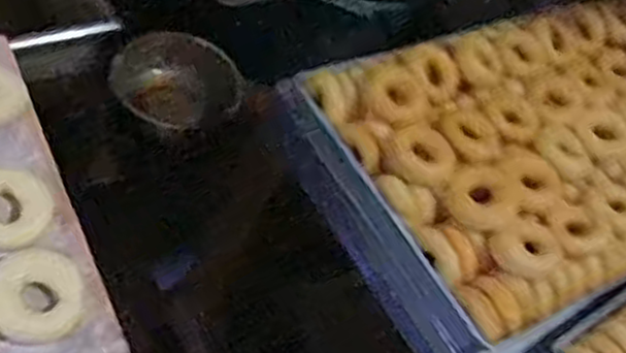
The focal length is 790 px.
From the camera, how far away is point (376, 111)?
34.52 inches

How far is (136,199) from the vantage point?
1216mm

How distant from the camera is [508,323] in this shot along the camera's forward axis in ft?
2.509

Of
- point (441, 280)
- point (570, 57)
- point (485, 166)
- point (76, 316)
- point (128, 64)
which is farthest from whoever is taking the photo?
point (128, 64)

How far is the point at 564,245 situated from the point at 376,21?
18.98 inches

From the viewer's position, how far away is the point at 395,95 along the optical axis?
89.0 centimetres

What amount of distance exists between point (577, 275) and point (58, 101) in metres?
0.771

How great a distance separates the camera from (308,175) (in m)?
0.927

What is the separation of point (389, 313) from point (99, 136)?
56.0cm

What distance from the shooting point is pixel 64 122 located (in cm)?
118.4

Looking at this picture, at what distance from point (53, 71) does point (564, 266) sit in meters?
0.766

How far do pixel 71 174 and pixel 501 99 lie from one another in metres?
0.661

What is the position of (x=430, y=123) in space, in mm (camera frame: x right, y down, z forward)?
(130, -59, 878)

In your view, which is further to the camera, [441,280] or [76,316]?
[441,280]

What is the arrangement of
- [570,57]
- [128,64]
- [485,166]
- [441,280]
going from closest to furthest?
[441,280] → [485,166] → [570,57] → [128,64]

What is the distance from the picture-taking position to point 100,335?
563mm

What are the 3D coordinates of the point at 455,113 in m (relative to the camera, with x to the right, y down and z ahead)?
(0.163, -0.072, 0.906)

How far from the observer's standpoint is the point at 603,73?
1044 mm

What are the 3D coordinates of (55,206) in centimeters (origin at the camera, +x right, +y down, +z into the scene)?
(-20.2, 2.4, 61.7)

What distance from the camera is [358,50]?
47.93 inches

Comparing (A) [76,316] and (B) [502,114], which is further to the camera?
(B) [502,114]

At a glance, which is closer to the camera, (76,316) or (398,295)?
(76,316)

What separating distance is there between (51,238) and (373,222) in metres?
0.371
